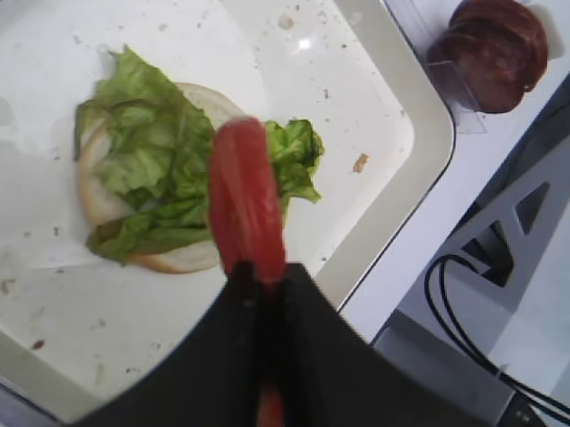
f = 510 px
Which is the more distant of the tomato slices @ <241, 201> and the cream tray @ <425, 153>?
the cream tray

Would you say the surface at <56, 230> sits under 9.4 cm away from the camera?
no

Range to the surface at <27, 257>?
22.4 cm

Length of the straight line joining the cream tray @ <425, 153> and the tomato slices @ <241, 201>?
23.9 cm

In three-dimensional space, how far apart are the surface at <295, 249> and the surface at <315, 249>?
1.4 cm

